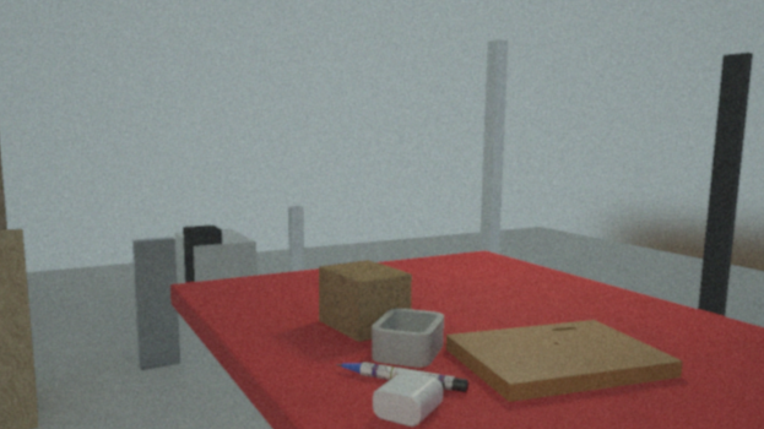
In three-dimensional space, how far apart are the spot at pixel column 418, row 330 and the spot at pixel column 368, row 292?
2.5 inches
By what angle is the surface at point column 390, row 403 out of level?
90°
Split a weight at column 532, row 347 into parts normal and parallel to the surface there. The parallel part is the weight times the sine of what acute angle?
0°
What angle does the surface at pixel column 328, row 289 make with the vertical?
0°
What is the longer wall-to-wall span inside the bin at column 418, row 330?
2.5 inches
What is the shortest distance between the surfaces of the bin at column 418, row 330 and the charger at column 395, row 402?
2.0 inches
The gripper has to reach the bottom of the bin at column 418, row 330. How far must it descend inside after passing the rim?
0.9 inches
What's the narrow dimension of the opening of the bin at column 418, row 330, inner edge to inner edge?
1.8 inches
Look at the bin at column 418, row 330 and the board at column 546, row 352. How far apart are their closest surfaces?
0.2 inches
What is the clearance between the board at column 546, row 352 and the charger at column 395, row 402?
1.8 inches
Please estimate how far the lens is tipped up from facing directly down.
82°
